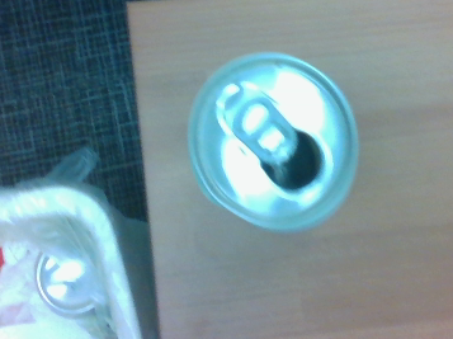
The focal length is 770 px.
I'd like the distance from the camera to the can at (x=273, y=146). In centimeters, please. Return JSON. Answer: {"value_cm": 36.5}
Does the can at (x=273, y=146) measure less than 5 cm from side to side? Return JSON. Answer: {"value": false}
